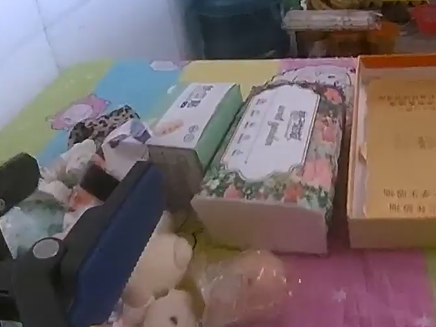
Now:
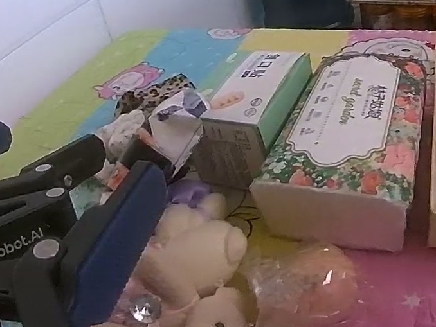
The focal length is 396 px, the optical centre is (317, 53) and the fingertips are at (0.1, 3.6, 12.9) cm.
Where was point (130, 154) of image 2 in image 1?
[87, 178]
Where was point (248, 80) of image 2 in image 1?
[186, 110]
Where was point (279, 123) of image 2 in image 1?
[214, 146]
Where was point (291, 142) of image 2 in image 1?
[224, 162]
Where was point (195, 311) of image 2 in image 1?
[151, 309]
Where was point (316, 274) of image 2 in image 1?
[250, 272]
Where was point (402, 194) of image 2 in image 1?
[320, 202]
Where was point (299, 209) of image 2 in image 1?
[234, 219]
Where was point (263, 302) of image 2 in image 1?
[208, 298]
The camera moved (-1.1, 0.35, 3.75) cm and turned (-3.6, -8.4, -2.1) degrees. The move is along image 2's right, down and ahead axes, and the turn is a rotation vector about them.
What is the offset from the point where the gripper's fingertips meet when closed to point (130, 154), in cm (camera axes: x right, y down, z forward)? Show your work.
In image 1: (87, 178)
Lens distortion: too large to triangulate
Estimated depth ≈ 21.2 cm
Right of the camera ≈ -11.1 cm
Down from the camera ≈ 6.0 cm
From the fingertips = (right, down, depth) − fingertips = (-11.1, 6.0, 21.2) − (0.1, 3.6, 12.9) = (-11.2, 2.4, 8.3) cm
Between the fingers? no
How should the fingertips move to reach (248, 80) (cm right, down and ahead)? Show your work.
In image 1: (186, 110)
Lens distortion: small
With the camera's turn undone = (186, 110) rotated by (3.6, 8.4, 2.1) degrees = (247, 80)
Parallax in x = 247 − 248 = -1 px, too small to triangulate
Estimated depth ≈ 26.8 cm
Right of the camera = (x − centre x) × depth / focal length = (248 − 317) × 26.8 / 396 = -4.7 cm
Down from the camera = (y − centre y) × depth / focal length = (80 − 53) × 26.8 / 396 = 1.8 cm
From the fingertips = (right, down, depth) − fingertips = (-4.7, 1.8, 26.8) − (0.1, 3.6, 12.9) = (-4.8, -1.8, 13.9) cm
Between the fingers? no
